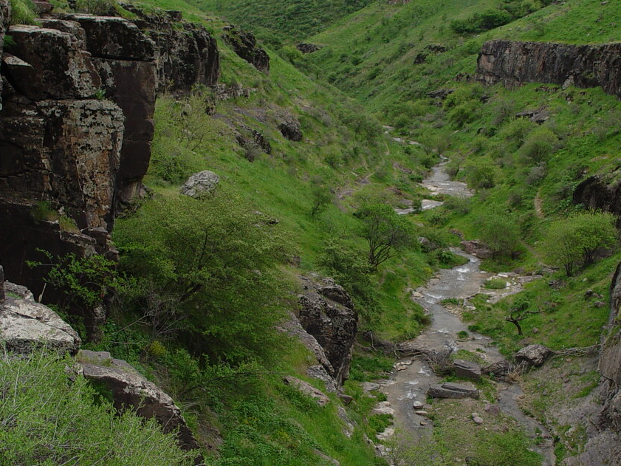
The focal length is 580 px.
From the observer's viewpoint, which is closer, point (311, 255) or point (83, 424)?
point (83, 424)

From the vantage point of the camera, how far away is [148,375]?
1599cm

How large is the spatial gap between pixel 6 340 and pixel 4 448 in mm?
2863

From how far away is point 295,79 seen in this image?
80.1 metres

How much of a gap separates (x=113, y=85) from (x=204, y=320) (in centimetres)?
819

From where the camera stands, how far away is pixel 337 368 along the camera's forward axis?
2880cm

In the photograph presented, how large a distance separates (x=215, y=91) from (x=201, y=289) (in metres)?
38.5

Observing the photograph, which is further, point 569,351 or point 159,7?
point 159,7

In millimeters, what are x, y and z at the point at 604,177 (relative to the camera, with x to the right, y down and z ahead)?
(24483, -4630, 46368)

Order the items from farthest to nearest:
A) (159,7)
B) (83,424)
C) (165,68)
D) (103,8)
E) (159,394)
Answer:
(159,7), (165,68), (103,8), (159,394), (83,424)

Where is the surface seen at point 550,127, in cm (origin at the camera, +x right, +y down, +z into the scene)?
(2783, -1227, 6517)

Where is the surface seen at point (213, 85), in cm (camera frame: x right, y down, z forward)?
(-875, -1339, 5384)

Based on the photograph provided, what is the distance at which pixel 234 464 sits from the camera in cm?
1546

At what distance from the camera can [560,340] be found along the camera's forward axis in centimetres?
3300

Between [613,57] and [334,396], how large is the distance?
189 feet

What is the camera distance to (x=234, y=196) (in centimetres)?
2147

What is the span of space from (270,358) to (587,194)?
37.9m

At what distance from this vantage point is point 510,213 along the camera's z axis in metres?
55.6

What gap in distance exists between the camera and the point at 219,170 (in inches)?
1533

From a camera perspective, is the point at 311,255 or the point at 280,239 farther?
the point at 311,255

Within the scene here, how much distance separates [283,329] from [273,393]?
3758 millimetres

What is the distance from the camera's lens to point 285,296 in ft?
68.5

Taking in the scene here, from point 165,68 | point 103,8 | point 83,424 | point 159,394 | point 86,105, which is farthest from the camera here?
point 165,68
